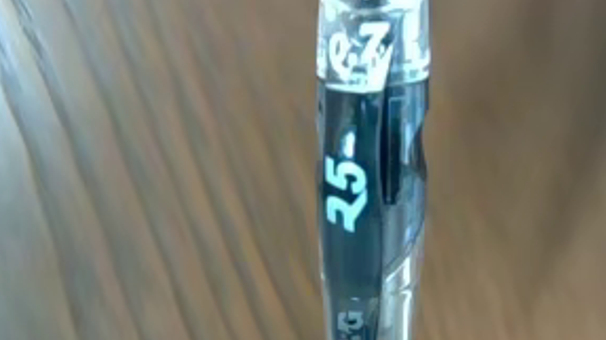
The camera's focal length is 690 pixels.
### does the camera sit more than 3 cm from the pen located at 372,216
yes

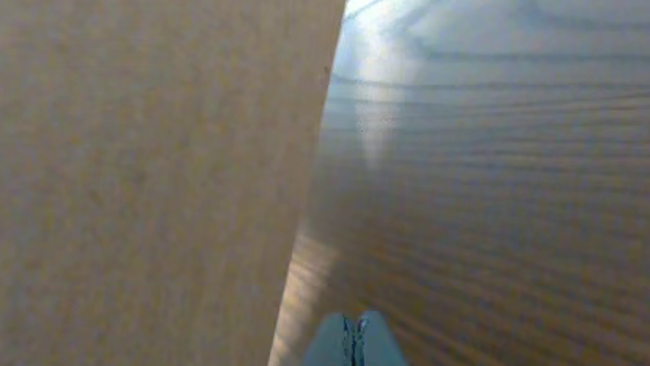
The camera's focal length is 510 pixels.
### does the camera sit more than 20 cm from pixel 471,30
yes

